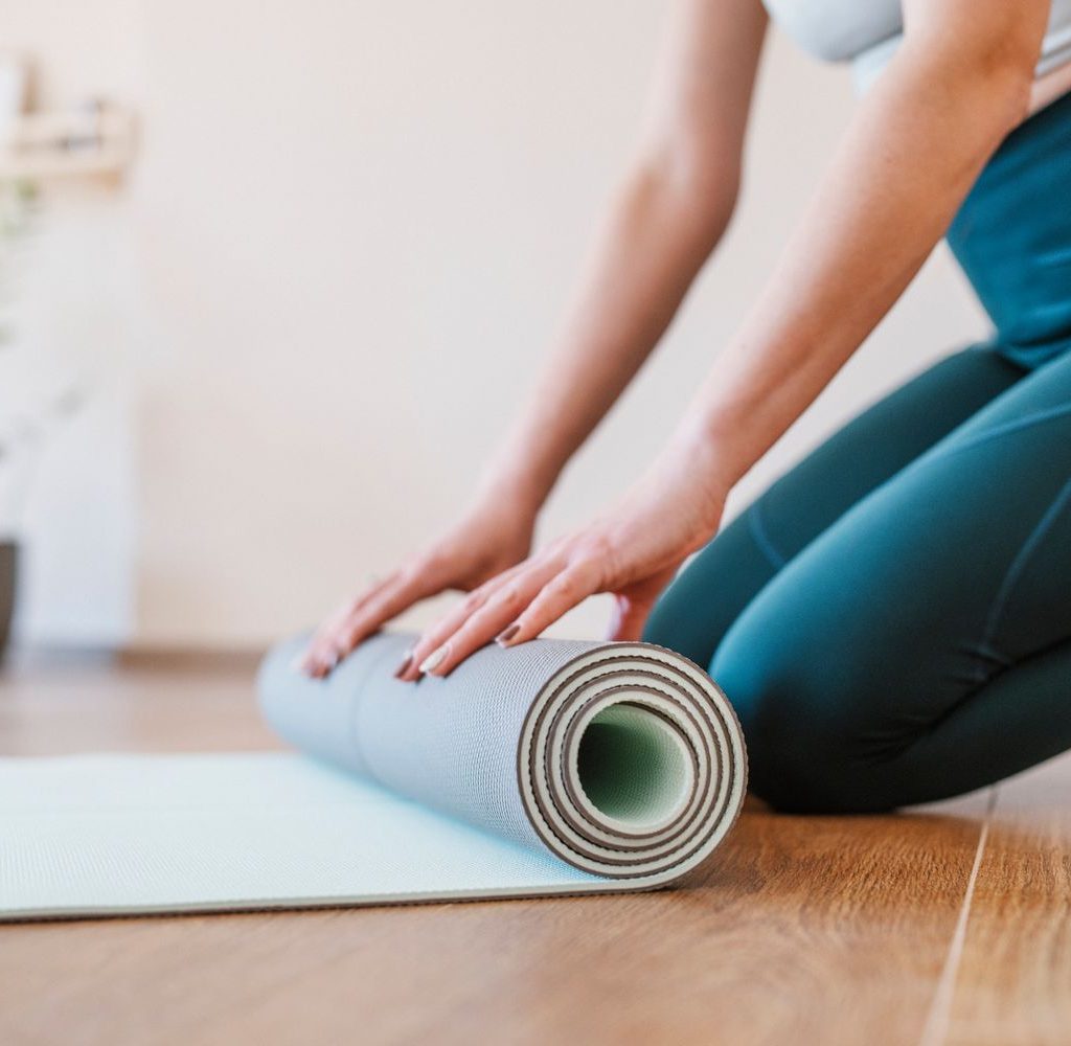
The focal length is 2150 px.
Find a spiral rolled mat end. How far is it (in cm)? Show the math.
Pixel: (631, 765)
Edges: (608, 644), (657, 884)
Span in the image = sqrt((657 - 608)^2 + (884 - 644)^2) = 245 px
Real span ≈ 11.0 cm
Distance from the camera = focal length * real span / span in the image = 2150 * 11.0 / 245 = 96.5 cm
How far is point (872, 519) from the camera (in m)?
1.15
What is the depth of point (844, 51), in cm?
130.7
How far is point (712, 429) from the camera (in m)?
1.06
